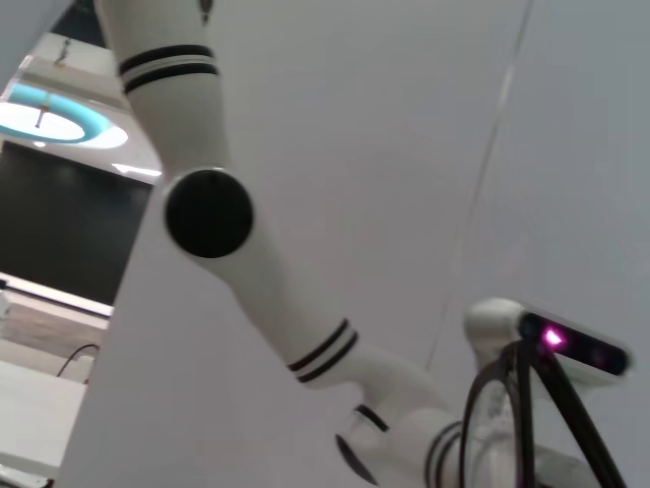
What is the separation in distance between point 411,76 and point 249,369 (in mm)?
351

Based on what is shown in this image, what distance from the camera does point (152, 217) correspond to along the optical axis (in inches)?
24.53

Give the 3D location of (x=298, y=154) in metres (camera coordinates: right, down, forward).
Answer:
(-0.036, -0.096, 0.645)

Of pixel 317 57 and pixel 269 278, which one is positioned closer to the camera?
pixel 269 278

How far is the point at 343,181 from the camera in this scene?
25.46 inches

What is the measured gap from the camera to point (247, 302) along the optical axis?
385mm

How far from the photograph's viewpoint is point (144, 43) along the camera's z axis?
0.36 m

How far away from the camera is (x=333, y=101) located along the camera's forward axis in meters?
0.65

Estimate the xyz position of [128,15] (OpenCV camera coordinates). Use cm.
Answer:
(-11.9, -13.4, 36.2)

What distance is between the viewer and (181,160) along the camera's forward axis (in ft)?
1.24

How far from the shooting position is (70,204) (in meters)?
2.56

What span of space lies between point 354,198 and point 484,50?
21.4 centimetres

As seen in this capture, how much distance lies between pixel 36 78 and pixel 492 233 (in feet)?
5.42

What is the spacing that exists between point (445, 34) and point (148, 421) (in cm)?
50.6

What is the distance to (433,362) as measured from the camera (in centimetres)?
64.6

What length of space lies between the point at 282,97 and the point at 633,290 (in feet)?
1.41

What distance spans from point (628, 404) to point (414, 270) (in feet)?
0.90

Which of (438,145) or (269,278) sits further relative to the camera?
(438,145)

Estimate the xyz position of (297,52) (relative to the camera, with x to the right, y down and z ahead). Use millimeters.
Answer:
(-37, -204, 651)

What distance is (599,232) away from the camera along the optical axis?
66.9 centimetres

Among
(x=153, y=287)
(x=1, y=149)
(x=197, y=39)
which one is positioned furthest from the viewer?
(x=1, y=149)

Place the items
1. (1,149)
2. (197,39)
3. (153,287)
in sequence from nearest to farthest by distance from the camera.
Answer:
(197,39)
(153,287)
(1,149)
